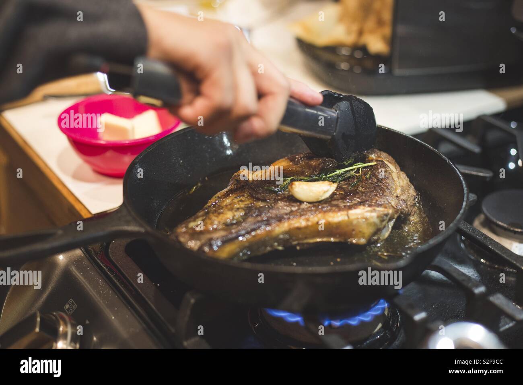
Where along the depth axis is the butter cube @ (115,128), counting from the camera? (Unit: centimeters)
Somewhere near 69.2 cm.
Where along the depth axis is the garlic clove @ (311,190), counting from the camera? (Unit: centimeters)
Somewhere near 56.0 cm.
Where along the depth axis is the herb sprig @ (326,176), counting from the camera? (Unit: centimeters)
Somewhere near 59.2 cm.
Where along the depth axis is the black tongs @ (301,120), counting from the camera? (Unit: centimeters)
Somewhere near 52.8 cm.
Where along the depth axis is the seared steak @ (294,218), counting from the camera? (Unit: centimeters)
Somewhere near 54.4 cm.
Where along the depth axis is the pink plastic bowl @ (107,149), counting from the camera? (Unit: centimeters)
Somewhere near 66.6 cm.
